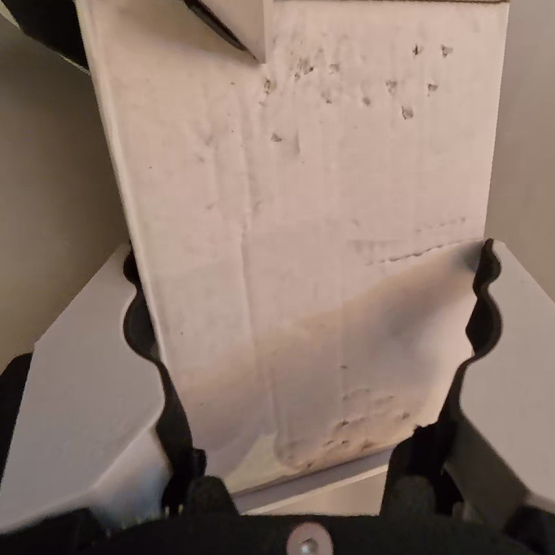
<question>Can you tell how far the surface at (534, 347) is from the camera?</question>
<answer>3.2 inches.</answer>
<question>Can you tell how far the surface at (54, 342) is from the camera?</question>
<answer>3.5 inches.</answer>
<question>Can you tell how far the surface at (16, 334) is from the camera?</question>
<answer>6.0 inches.</answer>
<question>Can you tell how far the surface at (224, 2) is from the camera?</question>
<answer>3.0 inches.</answer>
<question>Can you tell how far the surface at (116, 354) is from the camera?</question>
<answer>3.4 inches.</answer>
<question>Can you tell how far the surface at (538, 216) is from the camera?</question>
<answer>7.5 inches.</answer>
